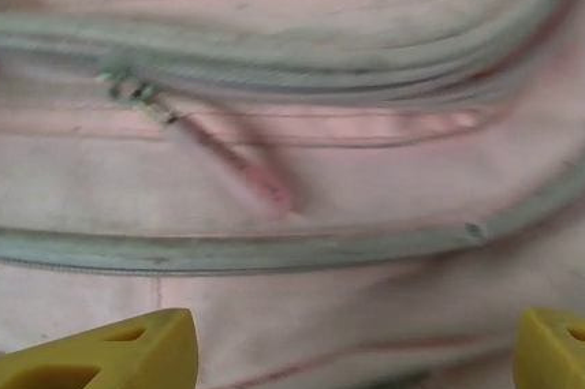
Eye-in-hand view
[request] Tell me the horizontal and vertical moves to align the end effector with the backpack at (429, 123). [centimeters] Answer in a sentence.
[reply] Lining up the fingers on the backpack means moving them 2.0 centimetres to the right and 1.0 centimetres up.
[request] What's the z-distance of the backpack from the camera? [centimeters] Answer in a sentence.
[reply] Relative to the camera, the backpack sits at a depth of 15.4 centimetres.
